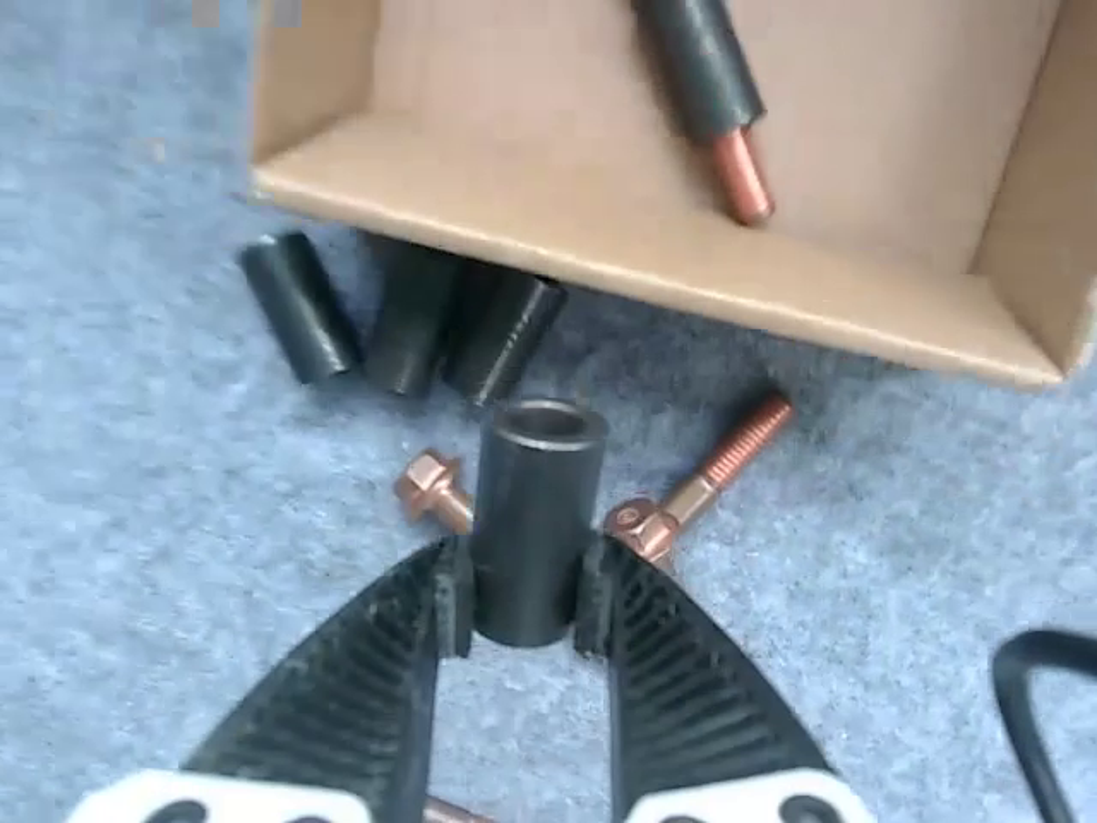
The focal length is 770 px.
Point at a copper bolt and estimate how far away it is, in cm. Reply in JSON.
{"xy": [737, 163], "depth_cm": 16.9}
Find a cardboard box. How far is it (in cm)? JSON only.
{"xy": [492, 129], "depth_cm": 18.4}
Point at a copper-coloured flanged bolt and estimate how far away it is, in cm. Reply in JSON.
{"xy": [429, 487], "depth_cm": 19.6}
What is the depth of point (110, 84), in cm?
19.0
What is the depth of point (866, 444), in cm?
19.6
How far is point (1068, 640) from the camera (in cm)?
20.1
